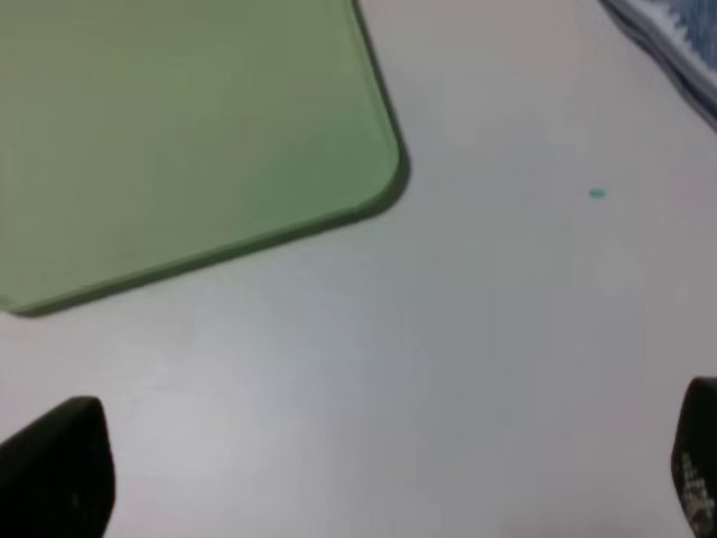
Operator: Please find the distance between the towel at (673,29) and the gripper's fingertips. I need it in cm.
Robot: 35.6cm
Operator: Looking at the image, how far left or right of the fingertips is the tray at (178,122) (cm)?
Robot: 11.4cm left
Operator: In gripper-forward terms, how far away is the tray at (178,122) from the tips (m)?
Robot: 0.313m
